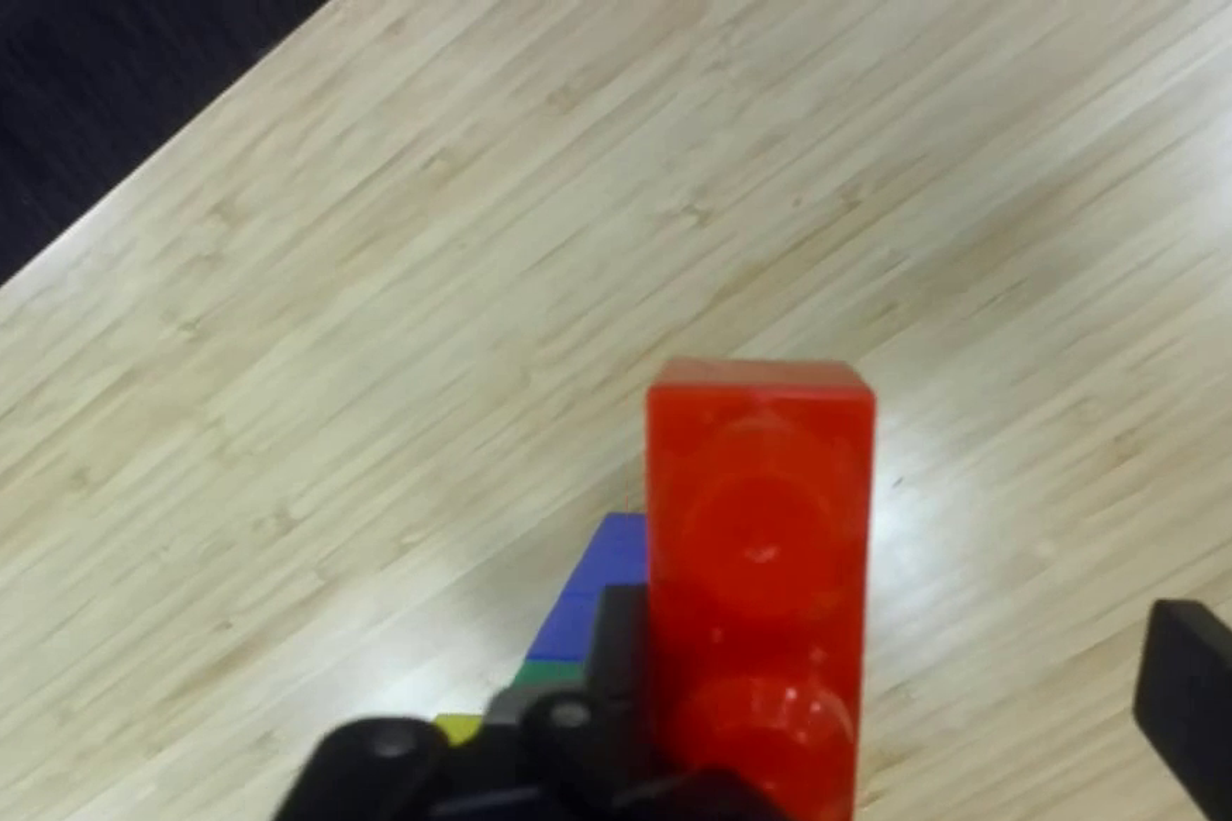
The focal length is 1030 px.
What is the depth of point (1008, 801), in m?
0.338
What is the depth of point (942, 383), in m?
0.299
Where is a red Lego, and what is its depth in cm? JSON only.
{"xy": [758, 462], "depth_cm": 13.9}
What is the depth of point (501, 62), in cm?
27.8
